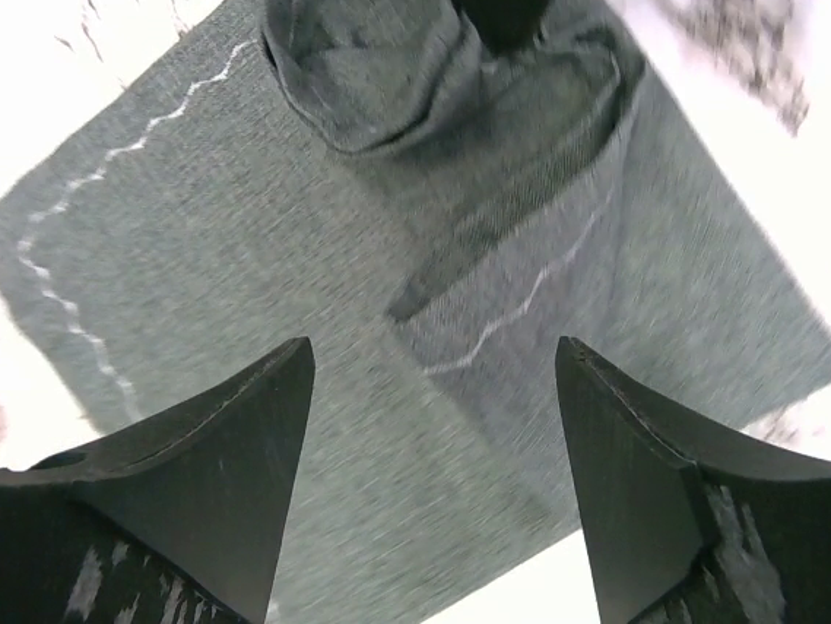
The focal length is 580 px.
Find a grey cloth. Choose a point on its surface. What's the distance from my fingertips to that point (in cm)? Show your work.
Where the fingertips would meet: at (431, 352), depth ≈ 14.9 cm
Grey cloth: at (400, 196), depth ≈ 21.8 cm
Ahead = object depth − fingertip depth = 21.8 − 14.9 = 6.9 cm
Right of the fingertips ≈ -1.5 cm
Down from the fingertips ≈ -5.0 cm
Straight-line distance = √(ahead² + right² + down²) = √(6.9² + (-1.5)² + (-5.0)²) = 8.7 cm
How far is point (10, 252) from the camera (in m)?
0.250
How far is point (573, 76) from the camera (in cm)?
19.9
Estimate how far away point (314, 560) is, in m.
0.237
